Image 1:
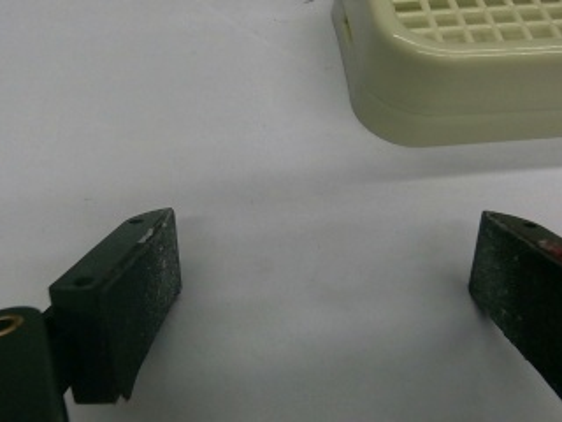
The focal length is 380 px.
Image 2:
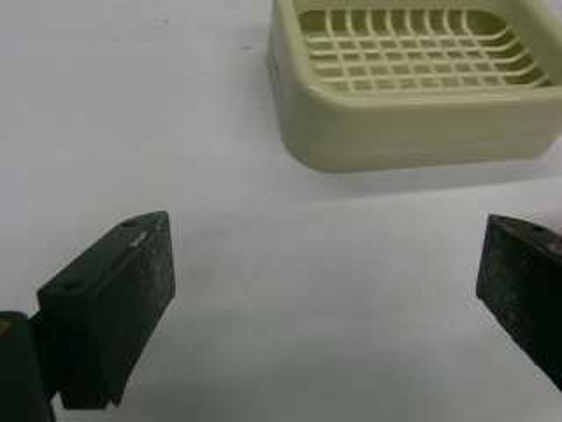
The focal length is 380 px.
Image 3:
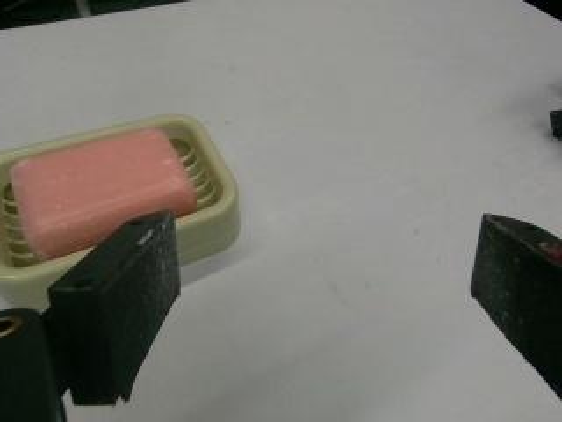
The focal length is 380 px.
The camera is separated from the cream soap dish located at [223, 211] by 19.6cm.
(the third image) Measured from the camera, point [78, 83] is 29.1cm away.
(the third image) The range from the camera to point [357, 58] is 35.6cm.
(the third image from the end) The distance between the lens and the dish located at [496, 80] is 10.0cm.
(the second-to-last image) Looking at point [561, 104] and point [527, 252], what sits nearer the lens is point [527, 252].
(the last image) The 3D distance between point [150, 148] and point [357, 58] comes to 23.9cm.
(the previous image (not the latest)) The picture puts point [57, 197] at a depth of 13.4cm.
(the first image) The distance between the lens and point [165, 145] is 12.5cm.
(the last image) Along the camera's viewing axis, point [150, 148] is 19.7cm out.
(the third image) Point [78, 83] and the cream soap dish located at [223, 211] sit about 18.5cm from each other.
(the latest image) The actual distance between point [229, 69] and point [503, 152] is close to 23.4cm.
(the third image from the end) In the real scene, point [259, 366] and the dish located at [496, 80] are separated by 9.7cm, point to point.
